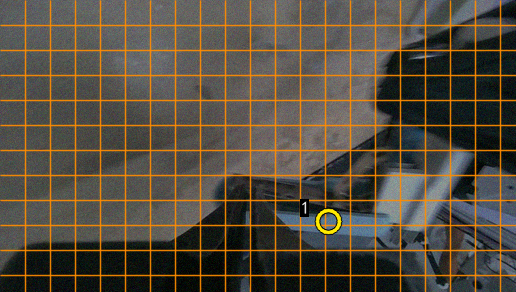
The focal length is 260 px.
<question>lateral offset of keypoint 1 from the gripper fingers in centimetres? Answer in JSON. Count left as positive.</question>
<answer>{"left_cm": -4.4}</answer>
